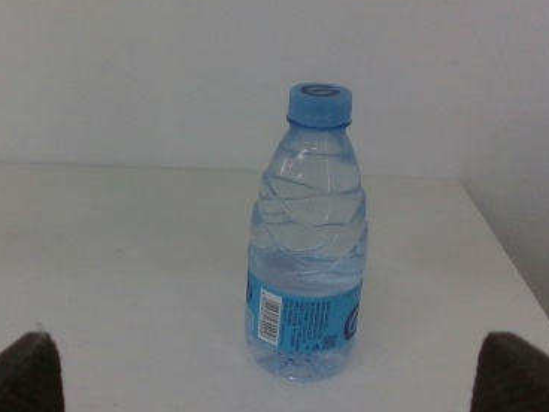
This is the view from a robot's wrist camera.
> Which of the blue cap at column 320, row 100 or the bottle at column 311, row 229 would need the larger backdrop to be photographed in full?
the bottle
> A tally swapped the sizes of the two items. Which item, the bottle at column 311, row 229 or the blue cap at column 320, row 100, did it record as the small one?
the bottle
